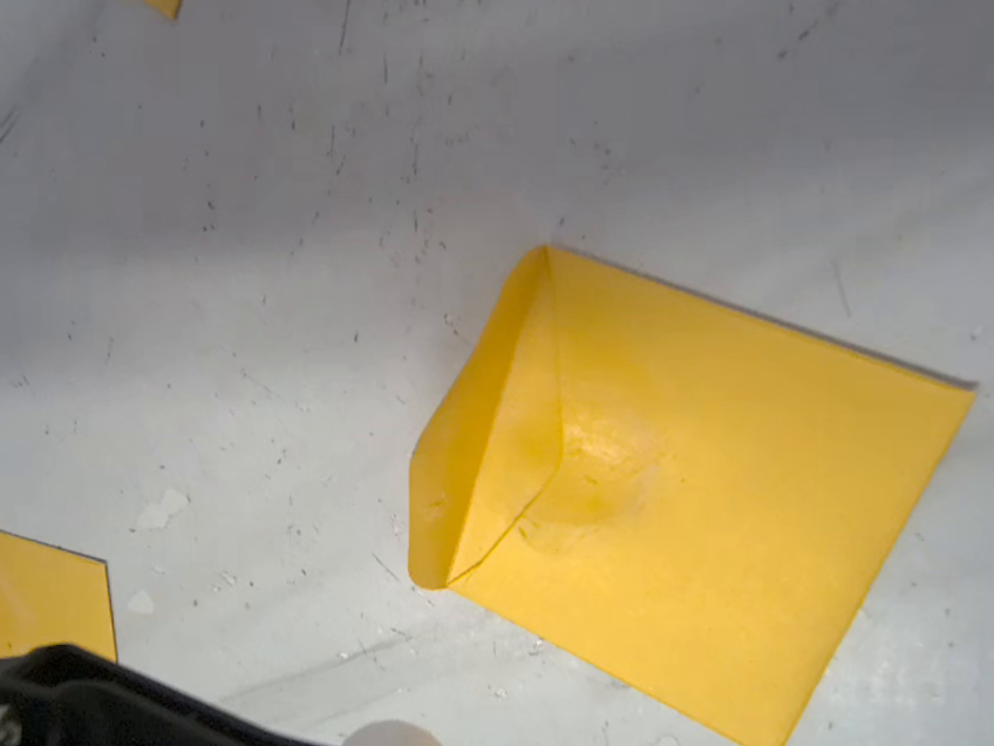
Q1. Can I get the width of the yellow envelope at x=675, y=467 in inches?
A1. 4.9 in

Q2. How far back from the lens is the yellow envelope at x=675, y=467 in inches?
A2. 8.8 in

